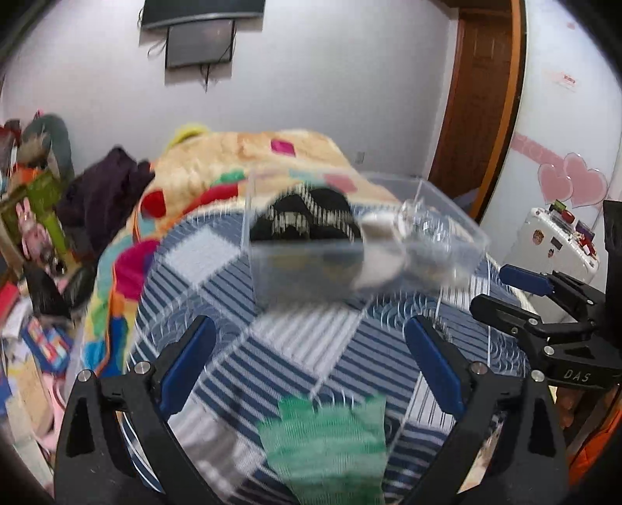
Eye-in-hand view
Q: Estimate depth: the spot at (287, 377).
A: The picture puts the spot at (287, 377) at a depth of 16.2 cm.
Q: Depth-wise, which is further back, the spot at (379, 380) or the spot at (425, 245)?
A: From the camera's viewpoint, the farther of the spot at (379, 380) and the spot at (425, 245) is the spot at (425, 245).
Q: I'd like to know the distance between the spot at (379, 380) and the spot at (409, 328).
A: The Euclidean distance from the spot at (379, 380) to the spot at (409, 328) measures 8.9 cm.
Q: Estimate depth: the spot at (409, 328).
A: Looking through the camera, the spot at (409, 328) is about 10.5 cm away.
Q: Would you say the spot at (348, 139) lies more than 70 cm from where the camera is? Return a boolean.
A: True
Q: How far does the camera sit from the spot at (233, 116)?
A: The picture puts the spot at (233, 116) at a depth of 127.6 cm.
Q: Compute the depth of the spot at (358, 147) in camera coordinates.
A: The spot at (358, 147) is at a depth of 178.4 cm.
